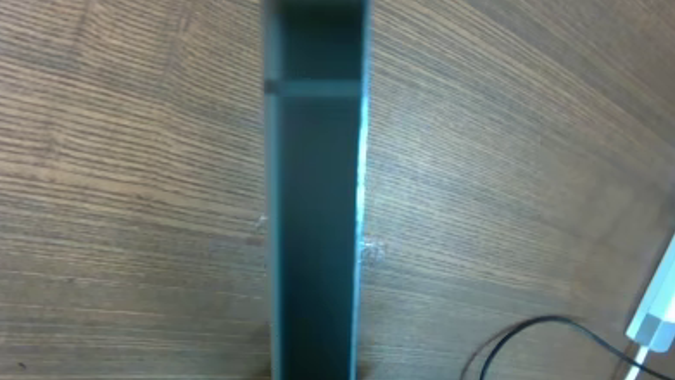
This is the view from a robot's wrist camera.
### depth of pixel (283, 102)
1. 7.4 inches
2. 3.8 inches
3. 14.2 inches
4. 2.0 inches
4.

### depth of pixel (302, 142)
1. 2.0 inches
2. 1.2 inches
1.

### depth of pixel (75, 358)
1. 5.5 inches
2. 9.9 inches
2.

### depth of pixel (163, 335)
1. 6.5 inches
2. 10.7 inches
2.

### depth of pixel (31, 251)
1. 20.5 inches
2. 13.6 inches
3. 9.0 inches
3.

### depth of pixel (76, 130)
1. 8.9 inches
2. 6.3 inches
1.

